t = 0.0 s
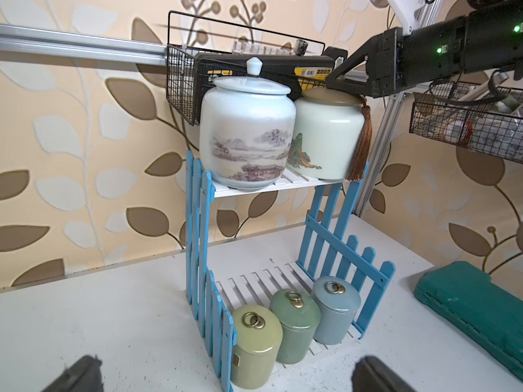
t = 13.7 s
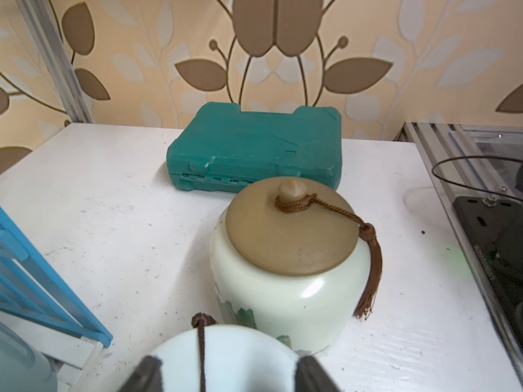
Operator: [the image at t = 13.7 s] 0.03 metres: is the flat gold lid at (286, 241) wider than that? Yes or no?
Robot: yes
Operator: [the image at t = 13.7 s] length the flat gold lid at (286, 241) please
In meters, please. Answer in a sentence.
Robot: The estimate for the length of the flat gold lid at (286, 241) is 0.093 metres.
